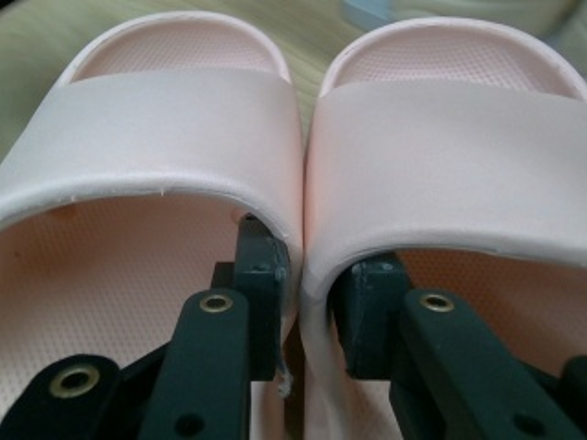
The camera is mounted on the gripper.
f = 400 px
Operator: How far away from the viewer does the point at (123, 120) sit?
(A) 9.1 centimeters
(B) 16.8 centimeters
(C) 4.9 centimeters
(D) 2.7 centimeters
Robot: A
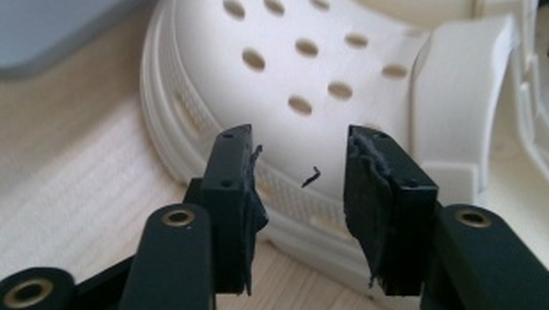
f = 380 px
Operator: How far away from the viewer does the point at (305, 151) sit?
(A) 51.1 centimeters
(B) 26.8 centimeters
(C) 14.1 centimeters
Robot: C
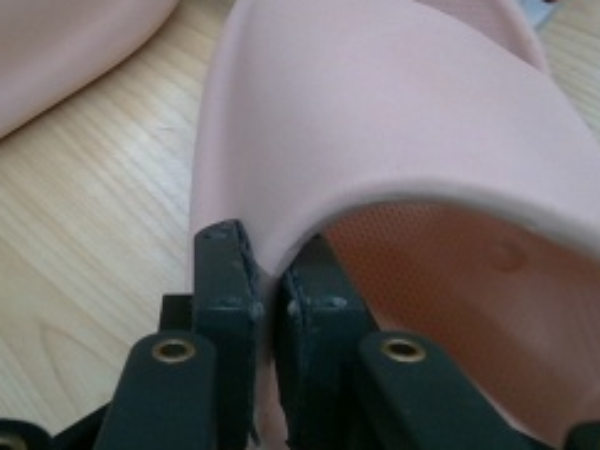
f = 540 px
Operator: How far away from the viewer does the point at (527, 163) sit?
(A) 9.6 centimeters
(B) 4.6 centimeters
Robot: A
